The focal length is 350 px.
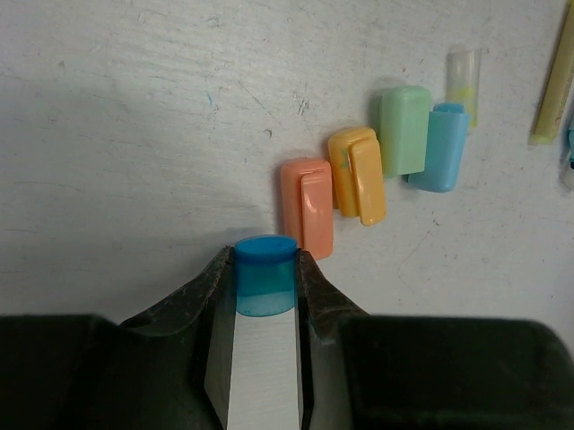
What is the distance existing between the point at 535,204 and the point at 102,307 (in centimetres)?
27.5

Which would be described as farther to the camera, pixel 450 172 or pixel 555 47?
pixel 555 47

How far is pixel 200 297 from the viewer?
0.092 metres

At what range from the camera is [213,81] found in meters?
0.141

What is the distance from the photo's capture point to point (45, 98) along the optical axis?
0.121 meters

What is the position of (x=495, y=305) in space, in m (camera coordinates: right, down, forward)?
(0.160, 0.064, 0.259)

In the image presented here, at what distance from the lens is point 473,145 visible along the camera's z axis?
0.205 metres

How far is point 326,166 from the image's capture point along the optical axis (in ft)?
0.505

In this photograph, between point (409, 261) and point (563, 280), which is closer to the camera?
point (409, 261)

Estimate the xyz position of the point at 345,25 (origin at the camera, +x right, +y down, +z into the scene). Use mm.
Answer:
(29, -86, 155)

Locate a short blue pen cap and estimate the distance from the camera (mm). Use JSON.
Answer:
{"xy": [266, 279], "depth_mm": 137}

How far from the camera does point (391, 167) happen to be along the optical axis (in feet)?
0.549

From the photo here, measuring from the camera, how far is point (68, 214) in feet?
0.440

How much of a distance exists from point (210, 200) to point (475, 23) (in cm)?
16.4

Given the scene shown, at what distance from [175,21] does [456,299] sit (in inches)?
9.15

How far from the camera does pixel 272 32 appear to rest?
0.144 meters

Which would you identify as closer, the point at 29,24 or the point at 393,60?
the point at 29,24

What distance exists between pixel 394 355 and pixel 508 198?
245mm
